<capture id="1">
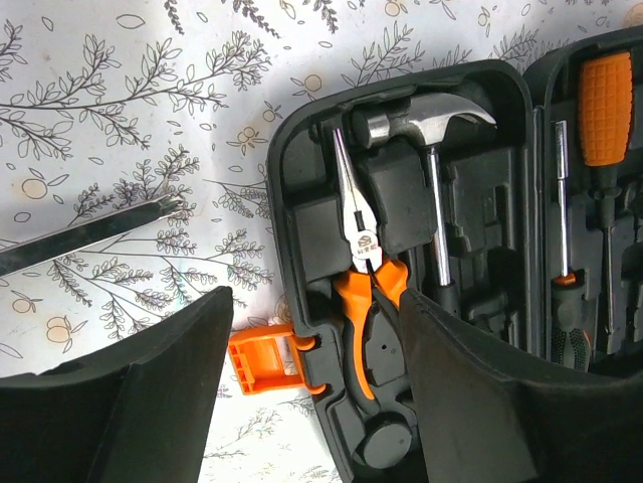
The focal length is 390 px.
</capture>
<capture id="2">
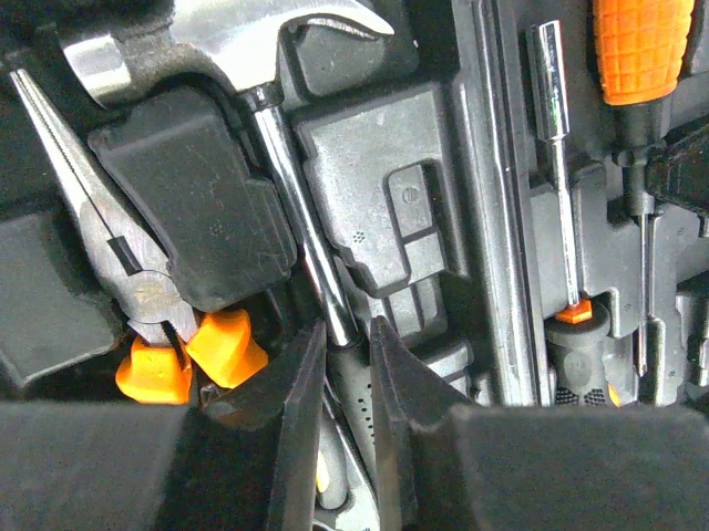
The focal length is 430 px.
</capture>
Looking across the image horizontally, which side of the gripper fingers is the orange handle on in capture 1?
right
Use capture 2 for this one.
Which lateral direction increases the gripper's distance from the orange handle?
left
